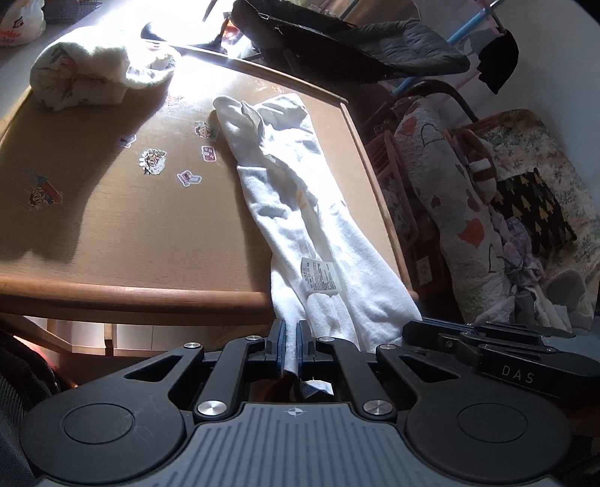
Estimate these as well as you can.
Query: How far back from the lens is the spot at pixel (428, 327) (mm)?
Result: 198
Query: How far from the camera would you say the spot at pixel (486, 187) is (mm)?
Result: 971
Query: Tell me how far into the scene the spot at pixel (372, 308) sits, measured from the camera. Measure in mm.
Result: 209
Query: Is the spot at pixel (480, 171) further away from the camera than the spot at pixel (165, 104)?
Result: yes
